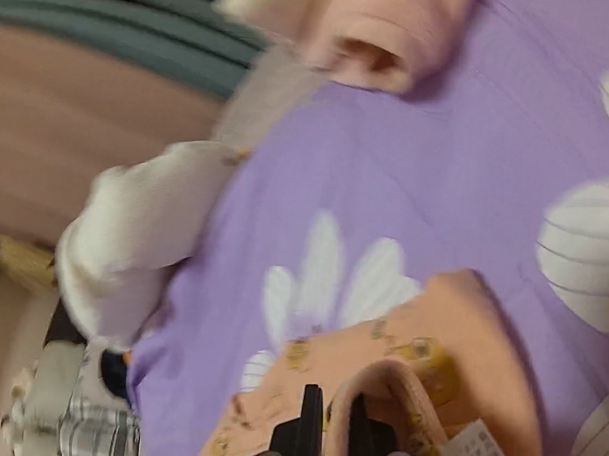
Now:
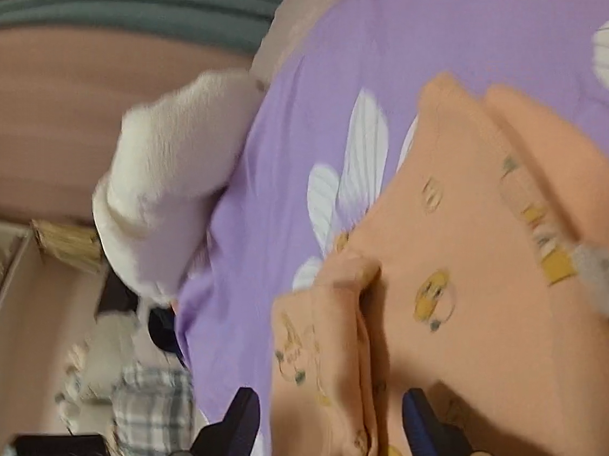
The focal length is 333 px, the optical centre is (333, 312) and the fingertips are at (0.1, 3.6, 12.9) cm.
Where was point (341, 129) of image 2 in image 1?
[301, 235]
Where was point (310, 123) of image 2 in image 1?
[274, 219]
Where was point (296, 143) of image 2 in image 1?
[259, 235]
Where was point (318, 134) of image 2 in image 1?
[280, 232]
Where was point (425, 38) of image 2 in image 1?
[398, 164]
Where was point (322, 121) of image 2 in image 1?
[285, 221]
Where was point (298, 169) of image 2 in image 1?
[258, 261]
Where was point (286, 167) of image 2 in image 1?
[248, 254]
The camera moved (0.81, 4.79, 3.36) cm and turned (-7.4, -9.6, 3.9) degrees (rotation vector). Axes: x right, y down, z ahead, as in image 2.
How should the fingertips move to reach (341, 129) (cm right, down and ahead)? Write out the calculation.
Match in image 1: (301, 235)
Lens distortion: too large to triangulate
Depth ≈ 24.4 cm
Right of the camera ≈ 0.7 cm
Down from the camera ≈ -15.0 cm
From the fingertips = (right, down, depth) - fingertips = (0.7, -15.0, 24.4) - (0.1, 3.6, 12.9) = (0.6, -18.6, 11.5) cm
Is that point where the fingertips would close? no
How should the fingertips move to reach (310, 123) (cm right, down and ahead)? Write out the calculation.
Match in image 1: (274, 219)
Lens distortion: too large to triangulate
Depth ≈ 27.3 cm
Right of the camera ≈ -2.1 cm
Down from the camera ≈ -17.6 cm
From the fingertips = (right, down, depth) - fingertips = (-2.1, -17.6, 27.3) - (0.1, 3.6, 12.9) = (-2.2, -21.2, 14.4) cm
Is that point where the fingertips would close? no
